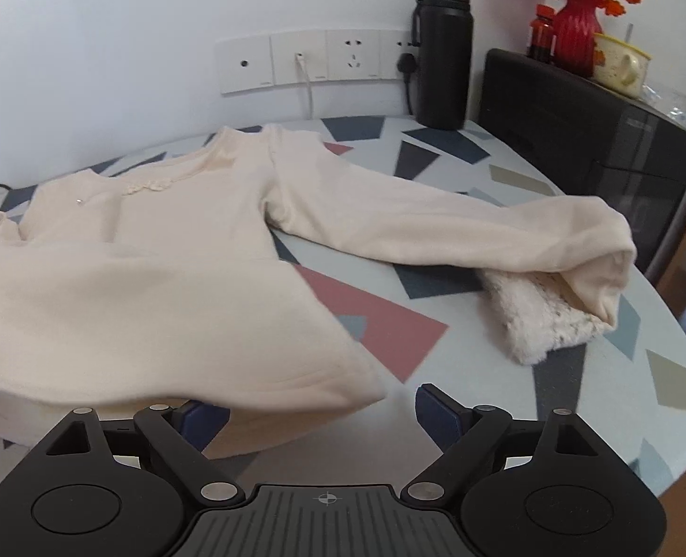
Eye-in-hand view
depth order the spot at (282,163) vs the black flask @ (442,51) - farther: The black flask @ (442,51).
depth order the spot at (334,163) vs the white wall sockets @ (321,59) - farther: The white wall sockets @ (321,59).
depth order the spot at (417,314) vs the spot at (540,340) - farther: The spot at (417,314).
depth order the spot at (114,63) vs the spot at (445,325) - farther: The spot at (114,63).
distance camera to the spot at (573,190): 373 mm.
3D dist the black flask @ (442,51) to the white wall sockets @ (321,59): 183 mm.
